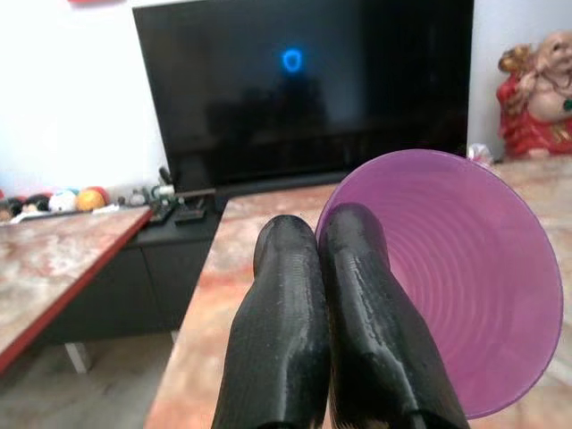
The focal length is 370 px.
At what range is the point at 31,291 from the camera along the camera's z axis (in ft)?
1.730

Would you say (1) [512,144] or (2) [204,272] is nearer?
(2) [204,272]

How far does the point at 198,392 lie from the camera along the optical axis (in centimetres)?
31.9

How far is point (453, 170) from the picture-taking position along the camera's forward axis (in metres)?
0.120

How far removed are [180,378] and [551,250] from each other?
325mm

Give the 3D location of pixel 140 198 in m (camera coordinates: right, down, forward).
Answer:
(-0.565, -0.069, 1.401)

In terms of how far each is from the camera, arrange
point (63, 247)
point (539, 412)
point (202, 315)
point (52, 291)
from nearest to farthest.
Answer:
point (539, 412) → point (202, 315) → point (52, 291) → point (63, 247)

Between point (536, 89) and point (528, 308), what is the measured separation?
4.401 ft

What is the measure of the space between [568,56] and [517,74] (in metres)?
0.136

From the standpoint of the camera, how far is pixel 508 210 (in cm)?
11.7

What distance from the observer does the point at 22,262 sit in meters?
0.638

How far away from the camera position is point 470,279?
5.14 inches

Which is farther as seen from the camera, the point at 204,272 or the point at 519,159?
the point at 519,159

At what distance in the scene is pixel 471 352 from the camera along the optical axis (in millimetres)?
115

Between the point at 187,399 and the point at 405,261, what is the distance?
0.256 m

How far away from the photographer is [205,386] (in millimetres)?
325

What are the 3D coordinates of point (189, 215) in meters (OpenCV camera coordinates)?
(-0.322, -0.003, 1.207)

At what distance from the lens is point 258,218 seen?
0.724 metres

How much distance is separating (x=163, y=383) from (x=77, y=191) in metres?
1.323

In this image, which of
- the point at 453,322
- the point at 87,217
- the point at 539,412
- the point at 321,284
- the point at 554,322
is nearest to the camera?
the point at 321,284

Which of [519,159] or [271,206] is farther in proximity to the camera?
[519,159]

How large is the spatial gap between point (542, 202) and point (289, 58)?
2.652ft

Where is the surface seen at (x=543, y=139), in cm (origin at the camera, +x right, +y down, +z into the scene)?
(84.7, -25.4, 117.5)
